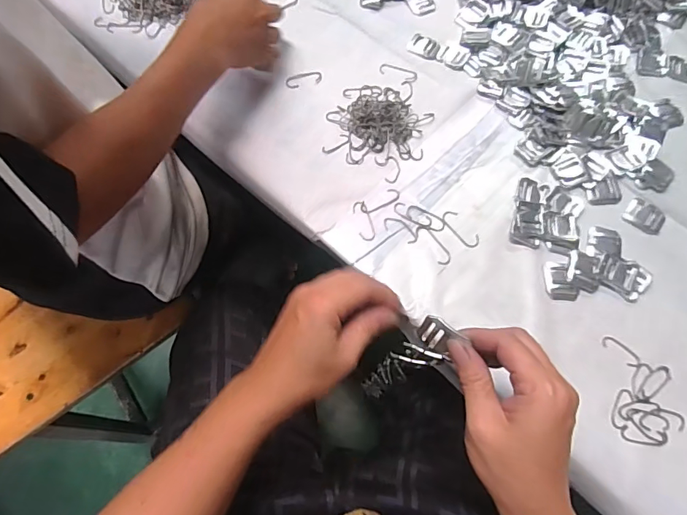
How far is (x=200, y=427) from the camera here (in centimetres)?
31.1

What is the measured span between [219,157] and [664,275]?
46.1cm

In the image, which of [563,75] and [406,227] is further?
[563,75]

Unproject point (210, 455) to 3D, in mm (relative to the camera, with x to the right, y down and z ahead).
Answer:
(-88, 128, 299)

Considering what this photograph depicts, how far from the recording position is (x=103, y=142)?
321mm

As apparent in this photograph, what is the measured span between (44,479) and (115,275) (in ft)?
2.776

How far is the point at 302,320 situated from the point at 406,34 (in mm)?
407

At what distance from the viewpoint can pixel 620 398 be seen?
1.352ft

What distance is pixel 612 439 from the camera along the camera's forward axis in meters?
0.402

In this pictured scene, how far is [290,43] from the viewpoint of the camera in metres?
0.536

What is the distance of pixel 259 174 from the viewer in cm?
47.9

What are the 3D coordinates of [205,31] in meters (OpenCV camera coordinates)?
(-0.124, -0.203, 0.389)

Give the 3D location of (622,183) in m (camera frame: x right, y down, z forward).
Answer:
(0.286, -0.078, 0.482)

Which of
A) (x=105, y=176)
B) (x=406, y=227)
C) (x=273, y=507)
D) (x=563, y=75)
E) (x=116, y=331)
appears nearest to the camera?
(x=105, y=176)

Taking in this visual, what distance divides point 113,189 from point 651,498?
1.613ft

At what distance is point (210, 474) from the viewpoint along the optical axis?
0.299 meters

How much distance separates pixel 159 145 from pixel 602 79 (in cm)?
49.0

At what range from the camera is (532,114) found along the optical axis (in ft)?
1.659

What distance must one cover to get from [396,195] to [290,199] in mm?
110

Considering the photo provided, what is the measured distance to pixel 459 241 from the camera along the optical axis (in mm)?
456

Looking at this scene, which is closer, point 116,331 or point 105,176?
point 105,176

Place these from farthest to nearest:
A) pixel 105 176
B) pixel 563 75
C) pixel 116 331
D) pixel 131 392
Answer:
1. pixel 131 392
2. pixel 116 331
3. pixel 563 75
4. pixel 105 176

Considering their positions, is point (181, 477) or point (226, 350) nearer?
point (181, 477)
